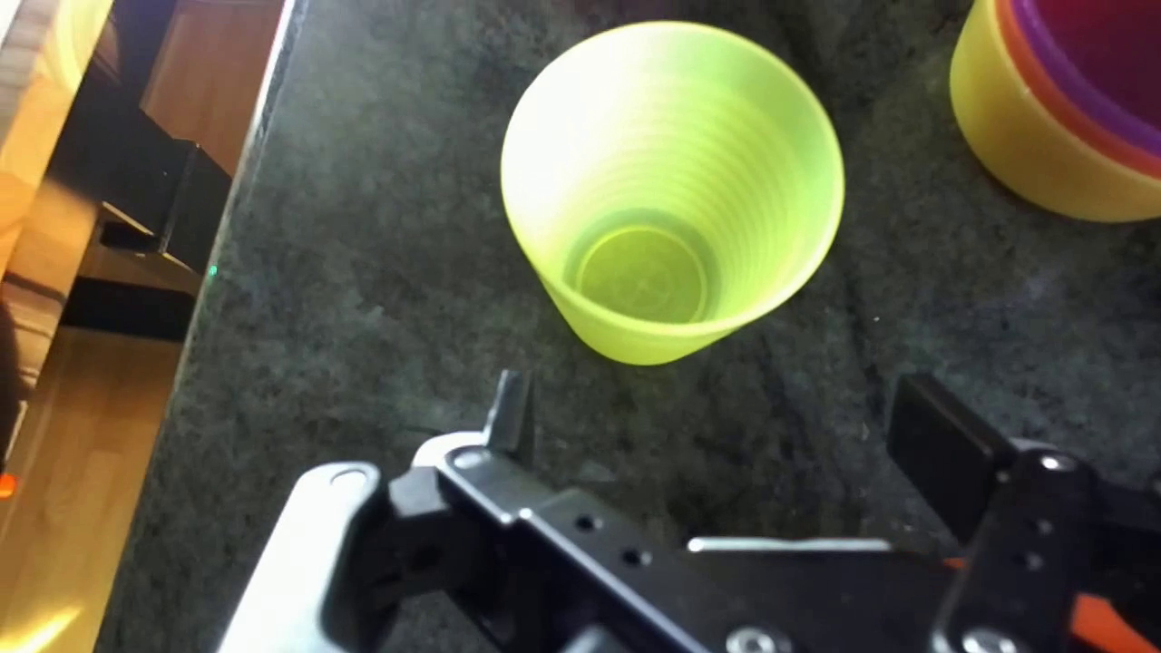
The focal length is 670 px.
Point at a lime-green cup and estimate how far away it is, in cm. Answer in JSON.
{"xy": [671, 160], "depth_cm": 19.9}
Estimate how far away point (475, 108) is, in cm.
24.7
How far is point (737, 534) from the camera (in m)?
0.209
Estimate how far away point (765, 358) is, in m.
0.224
